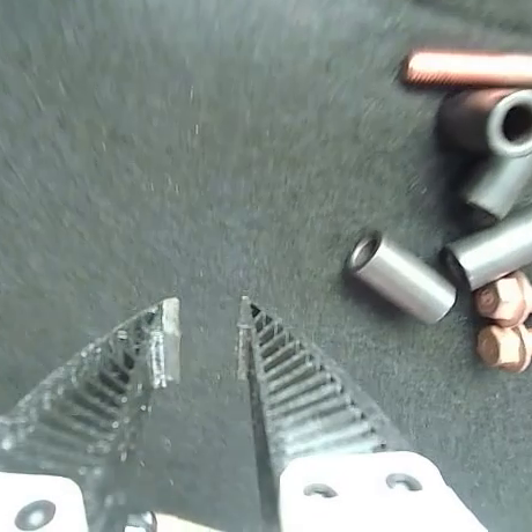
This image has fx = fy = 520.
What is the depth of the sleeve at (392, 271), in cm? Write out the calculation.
True size ≈ 3.6 cm
Edges: (356, 245), (448, 311)
Size in pixels = √((448 − 356)² + (311 − 245)²) = 113 px
Distance = focal length × true size / size in pixels = 520 × 3.6 / 113 = 16.6 cm
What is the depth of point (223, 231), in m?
0.166
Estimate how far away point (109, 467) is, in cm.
8.6
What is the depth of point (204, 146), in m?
0.158
